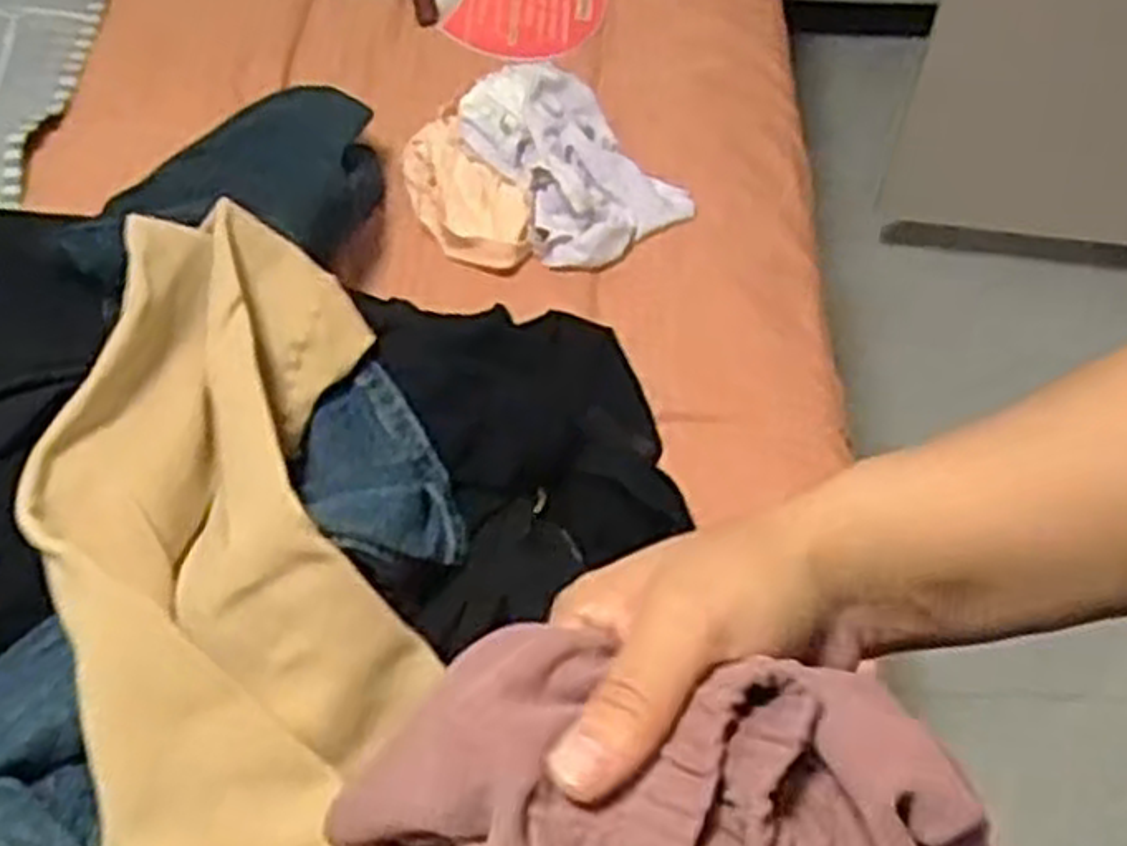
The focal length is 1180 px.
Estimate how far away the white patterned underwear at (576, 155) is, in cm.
111.5
